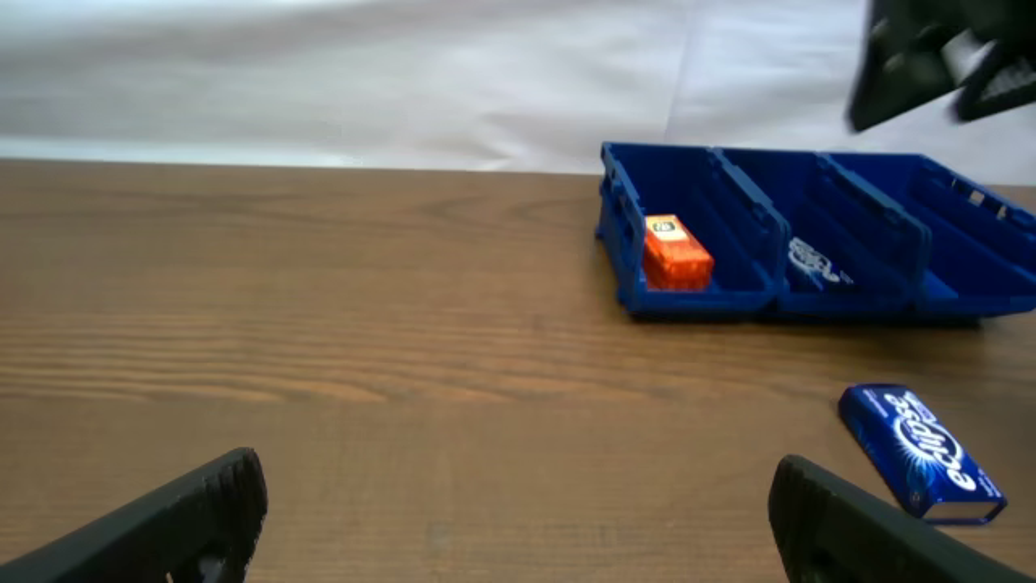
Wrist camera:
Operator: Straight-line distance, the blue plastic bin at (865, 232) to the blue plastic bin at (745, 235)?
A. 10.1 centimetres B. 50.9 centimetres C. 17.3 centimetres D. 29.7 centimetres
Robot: A. 10.1 centimetres
